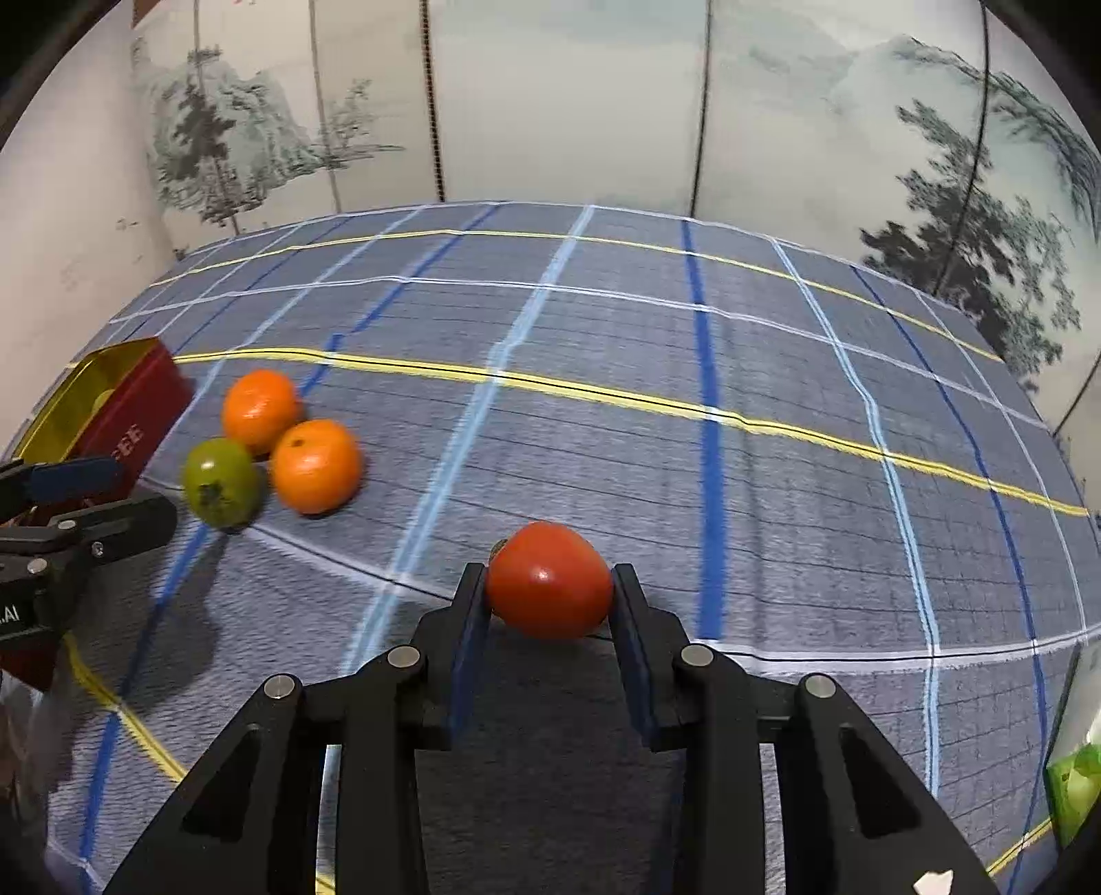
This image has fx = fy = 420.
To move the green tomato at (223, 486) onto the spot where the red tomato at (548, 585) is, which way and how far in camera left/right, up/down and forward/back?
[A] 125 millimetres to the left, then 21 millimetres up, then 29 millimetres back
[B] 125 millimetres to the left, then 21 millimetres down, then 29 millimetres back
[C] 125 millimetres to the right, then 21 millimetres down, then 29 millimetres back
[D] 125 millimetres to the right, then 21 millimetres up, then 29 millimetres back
C

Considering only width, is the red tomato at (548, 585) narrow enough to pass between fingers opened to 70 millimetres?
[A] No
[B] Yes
B

